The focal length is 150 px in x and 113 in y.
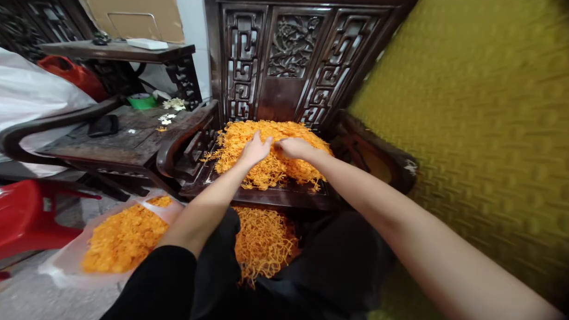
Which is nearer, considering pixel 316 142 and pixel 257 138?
pixel 257 138

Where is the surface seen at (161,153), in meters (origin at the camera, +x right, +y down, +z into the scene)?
(-0.298, -0.022, 0.292)

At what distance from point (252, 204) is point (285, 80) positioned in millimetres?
693

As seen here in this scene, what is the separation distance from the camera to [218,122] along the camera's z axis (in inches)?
26.63

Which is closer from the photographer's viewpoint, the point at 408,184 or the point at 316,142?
the point at 408,184

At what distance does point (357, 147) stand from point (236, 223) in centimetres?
51.1

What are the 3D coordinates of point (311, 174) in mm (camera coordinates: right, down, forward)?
(86, 68, 555)

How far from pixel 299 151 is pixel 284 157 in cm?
9.9

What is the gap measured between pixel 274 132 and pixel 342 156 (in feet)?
1.028

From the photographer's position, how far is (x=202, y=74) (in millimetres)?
553

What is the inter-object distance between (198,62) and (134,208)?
0.785 meters

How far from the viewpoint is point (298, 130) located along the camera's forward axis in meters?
0.629

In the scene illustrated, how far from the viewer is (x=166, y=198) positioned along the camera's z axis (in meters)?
0.472

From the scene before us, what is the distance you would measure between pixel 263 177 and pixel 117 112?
2.249 ft

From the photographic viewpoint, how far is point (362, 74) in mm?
640

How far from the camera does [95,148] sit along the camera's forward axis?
0.301 metres

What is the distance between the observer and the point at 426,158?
17.51 inches

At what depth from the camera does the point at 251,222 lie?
53.3 cm

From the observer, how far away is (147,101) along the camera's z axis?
0.508 m

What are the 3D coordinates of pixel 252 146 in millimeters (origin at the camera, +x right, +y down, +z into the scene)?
(-84, -45, 372)
